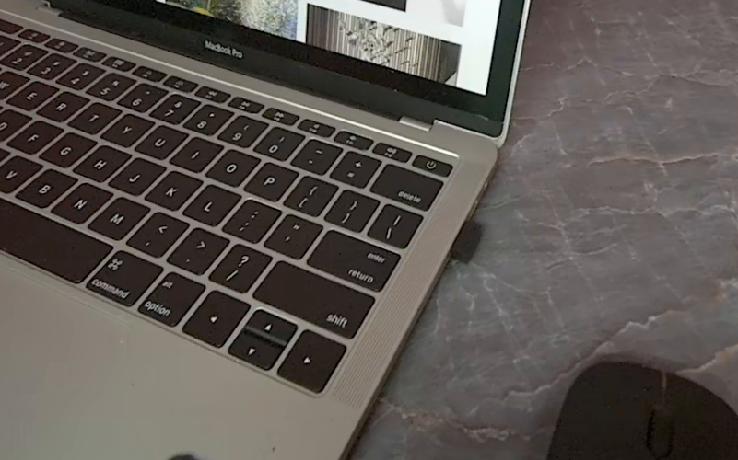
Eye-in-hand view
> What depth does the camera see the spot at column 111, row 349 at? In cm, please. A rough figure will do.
~23 cm.
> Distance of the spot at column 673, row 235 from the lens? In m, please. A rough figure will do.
~0.23 m.
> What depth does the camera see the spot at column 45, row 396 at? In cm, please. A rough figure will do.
~23 cm.
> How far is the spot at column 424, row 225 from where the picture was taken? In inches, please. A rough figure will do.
~10 in.
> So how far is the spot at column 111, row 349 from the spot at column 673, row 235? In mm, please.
~205 mm.
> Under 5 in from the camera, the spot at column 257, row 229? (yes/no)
No.
